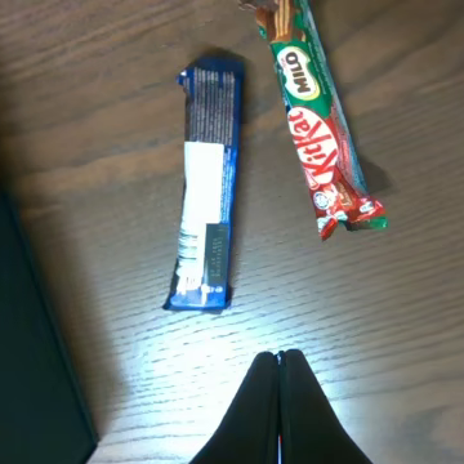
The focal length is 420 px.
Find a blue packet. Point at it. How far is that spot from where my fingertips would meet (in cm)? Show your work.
Where the fingertips would meet: pixel (272, 383), depth ≈ 9.5 cm
Blue packet: pixel (209, 79), depth ≈ 21.2 cm
Forward = object depth - fingertip depth = 21.2 - 9.5 = 11.7 cm
Right of the fingertips ≈ -3.2 cm
Down from the fingertips ≈ -11.1 cm
Distance = √(forward² + right² + down²) = √(11.7² + (-3.2)² + (-11.1)²) = 16.4 cm
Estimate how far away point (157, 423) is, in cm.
27.4
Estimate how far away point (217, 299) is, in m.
0.24
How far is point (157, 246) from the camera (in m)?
0.25
